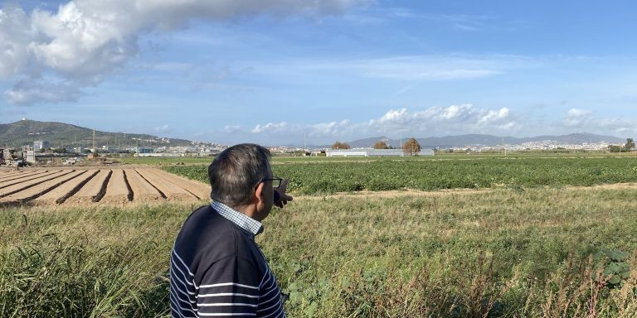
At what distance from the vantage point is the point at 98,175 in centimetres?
4403

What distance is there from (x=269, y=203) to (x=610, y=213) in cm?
1537

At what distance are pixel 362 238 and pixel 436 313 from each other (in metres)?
6.86

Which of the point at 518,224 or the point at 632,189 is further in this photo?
the point at 632,189

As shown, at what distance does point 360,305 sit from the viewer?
385cm

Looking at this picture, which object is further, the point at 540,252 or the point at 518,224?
the point at 518,224

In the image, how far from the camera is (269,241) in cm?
1033

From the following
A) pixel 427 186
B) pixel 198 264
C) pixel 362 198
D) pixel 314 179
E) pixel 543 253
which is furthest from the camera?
pixel 314 179

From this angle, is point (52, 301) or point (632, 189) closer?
point (52, 301)

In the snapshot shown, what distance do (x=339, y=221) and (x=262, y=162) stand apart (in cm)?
1156

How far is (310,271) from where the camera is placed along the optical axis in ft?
17.9

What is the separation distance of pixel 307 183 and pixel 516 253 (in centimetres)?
1994

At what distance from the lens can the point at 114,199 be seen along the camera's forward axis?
21453 millimetres

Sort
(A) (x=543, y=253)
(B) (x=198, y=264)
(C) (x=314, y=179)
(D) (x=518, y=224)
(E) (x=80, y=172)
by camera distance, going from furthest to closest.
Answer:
(E) (x=80, y=172) > (C) (x=314, y=179) > (D) (x=518, y=224) > (A) (x=543, y=253) > (B) (x=198, y=264)

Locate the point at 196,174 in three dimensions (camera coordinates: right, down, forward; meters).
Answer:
(-10.42, 1.31, 41.91)

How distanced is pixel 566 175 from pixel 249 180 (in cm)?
3317

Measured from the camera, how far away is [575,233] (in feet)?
37.4

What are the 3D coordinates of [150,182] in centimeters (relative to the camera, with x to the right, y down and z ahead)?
(-1209, 170, 3544)

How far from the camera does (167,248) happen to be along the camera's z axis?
268 inches

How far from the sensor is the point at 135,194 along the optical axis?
82.1 feet

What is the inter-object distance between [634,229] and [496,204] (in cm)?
631

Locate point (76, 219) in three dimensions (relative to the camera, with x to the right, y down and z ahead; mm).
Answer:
(-5561, 1402, 11320)

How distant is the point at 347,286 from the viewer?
4160mm
